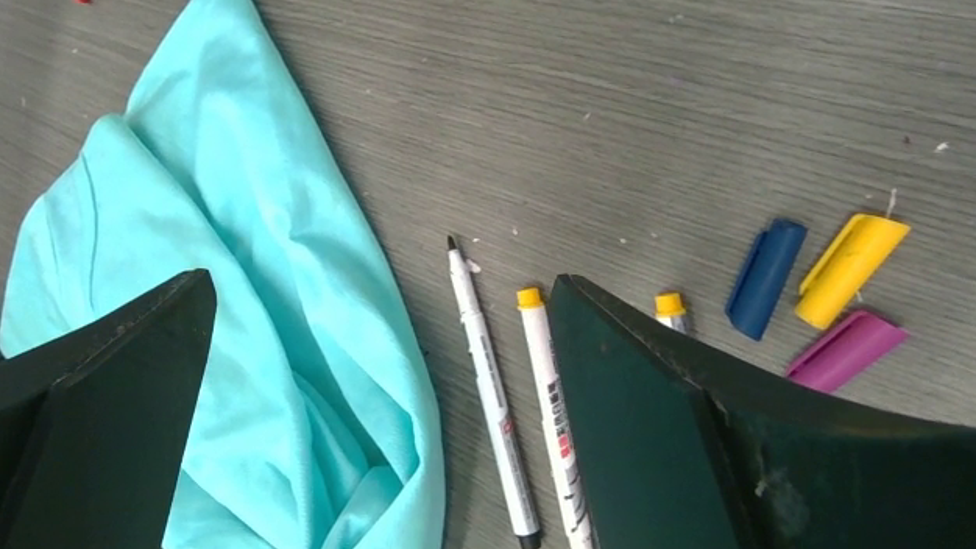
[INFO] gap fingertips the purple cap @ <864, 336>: 17 cm
